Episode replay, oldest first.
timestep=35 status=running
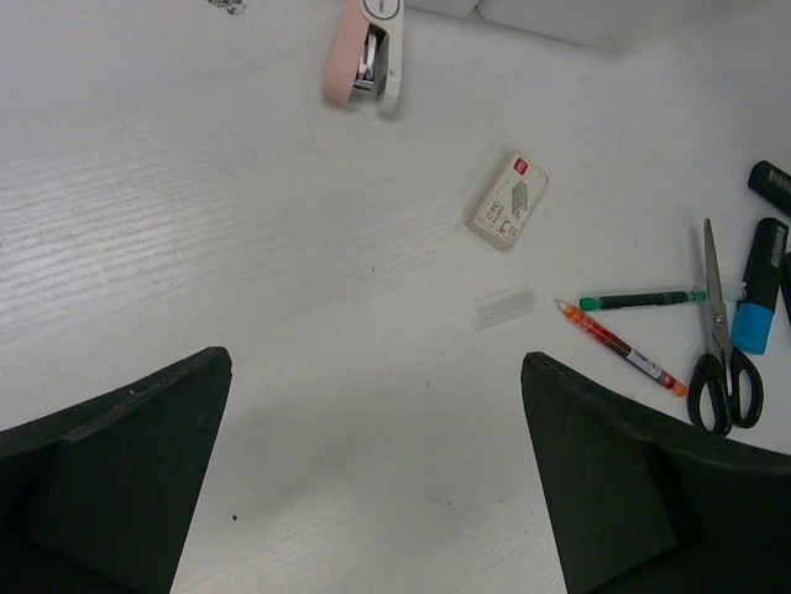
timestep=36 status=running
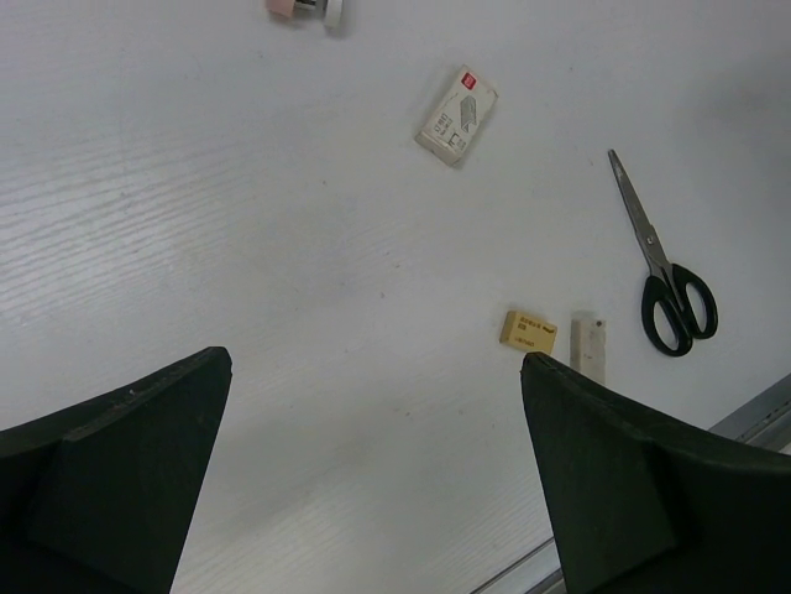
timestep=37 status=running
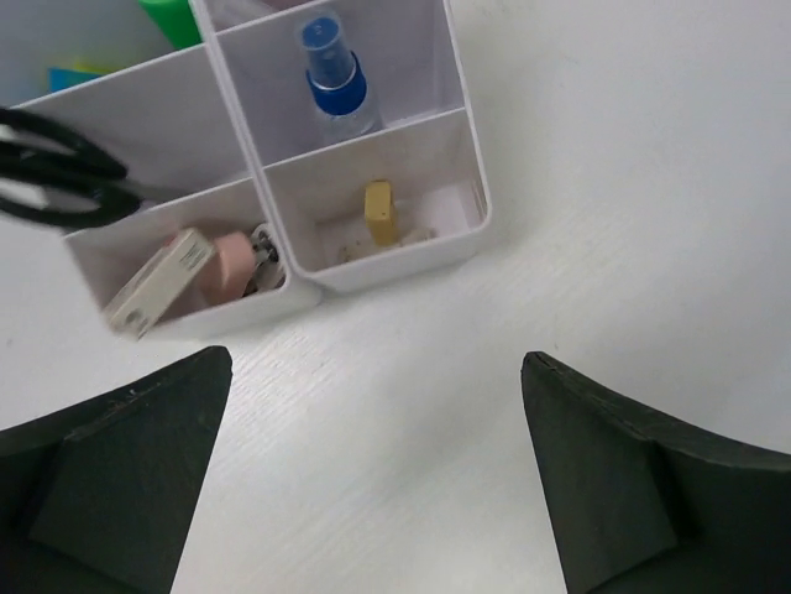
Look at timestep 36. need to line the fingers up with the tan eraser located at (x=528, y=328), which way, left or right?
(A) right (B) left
A
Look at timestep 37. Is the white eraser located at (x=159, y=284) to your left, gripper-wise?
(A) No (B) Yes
B
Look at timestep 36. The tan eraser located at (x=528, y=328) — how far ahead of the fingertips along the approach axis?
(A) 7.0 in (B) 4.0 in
B
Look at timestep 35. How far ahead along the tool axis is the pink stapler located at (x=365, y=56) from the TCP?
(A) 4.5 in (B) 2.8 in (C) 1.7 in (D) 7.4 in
D
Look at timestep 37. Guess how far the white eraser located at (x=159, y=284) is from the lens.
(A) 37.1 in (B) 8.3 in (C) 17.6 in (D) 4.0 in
B
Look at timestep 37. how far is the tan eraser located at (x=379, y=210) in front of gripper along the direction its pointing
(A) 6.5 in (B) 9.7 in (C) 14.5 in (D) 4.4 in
D
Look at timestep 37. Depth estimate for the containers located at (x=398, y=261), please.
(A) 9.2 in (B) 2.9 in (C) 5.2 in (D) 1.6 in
A
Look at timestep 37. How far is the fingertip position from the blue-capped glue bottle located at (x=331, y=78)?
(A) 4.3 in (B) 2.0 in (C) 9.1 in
A
